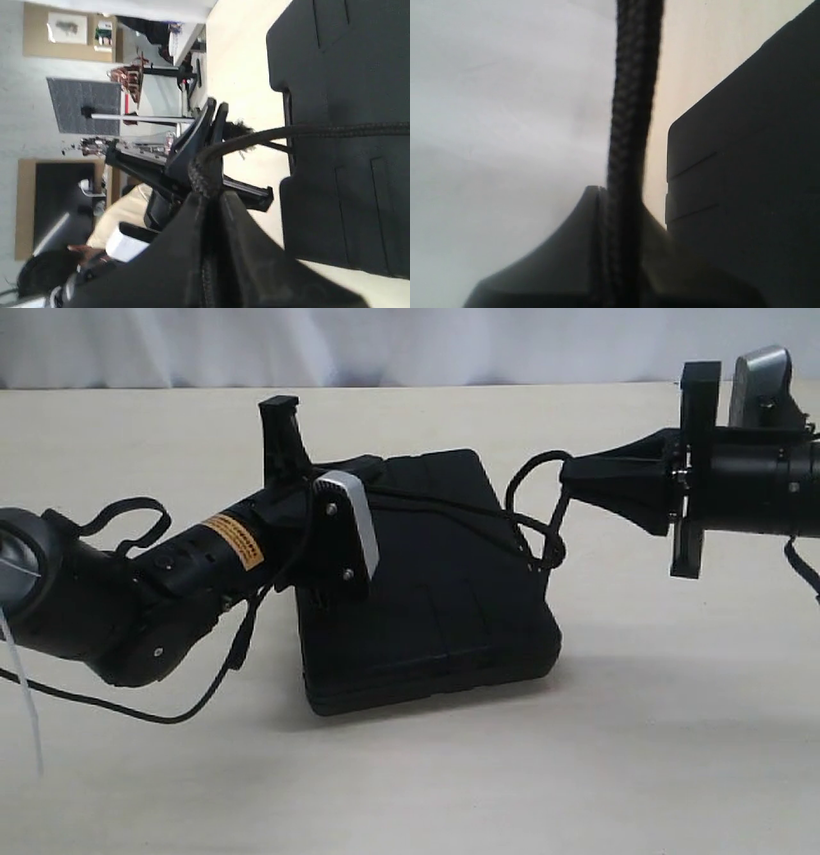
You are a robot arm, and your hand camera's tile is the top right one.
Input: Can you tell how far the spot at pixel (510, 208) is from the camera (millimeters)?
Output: 449 mm.
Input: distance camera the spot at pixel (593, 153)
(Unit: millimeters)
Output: 514 mm.
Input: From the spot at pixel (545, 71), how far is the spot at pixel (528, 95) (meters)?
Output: 0.053 m.
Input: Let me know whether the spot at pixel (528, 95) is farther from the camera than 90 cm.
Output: No.
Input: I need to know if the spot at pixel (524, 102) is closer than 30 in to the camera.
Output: Yes.
